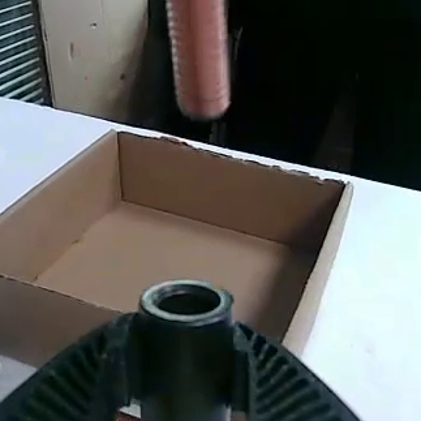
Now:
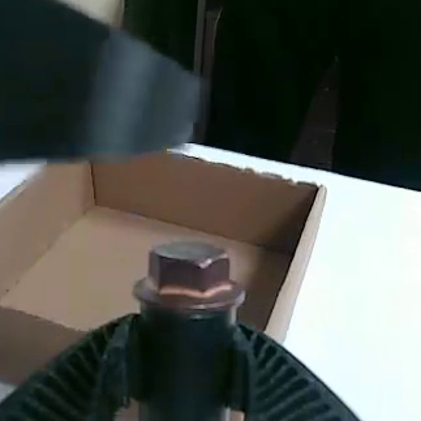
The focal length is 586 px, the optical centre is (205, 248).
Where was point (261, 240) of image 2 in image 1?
[286, 238]
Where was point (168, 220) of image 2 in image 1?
[194, 217]
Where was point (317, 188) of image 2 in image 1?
[344, 185]
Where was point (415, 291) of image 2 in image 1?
out of view
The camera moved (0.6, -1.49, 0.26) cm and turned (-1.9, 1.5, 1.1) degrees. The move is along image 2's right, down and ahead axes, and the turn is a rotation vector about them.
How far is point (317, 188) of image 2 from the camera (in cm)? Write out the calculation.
In image 1: (344, 185)
Lens distortion: small
Corrected for the turn = (344, 185) rotated by (1.9, -1.5, -1.1) degrees = (327, 163)
Shift in y = 163 − 188 = -25 px
Pixels from centre = 163 − 248 = -85 px
Depth = (focal length × move down − pixels from centre × move ahead) ÷ shift = (586 × (-1.49) − (-85) × 0.26) ÷ (-25) = (-873.14 − (-22.1)) ÷ (-25) = -851.04 ÷ (-25) = 34.0 cm
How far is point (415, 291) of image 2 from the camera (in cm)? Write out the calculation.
In image 1: out of view, so can't triangulate
Estimated depth ≈ 34.5 cm
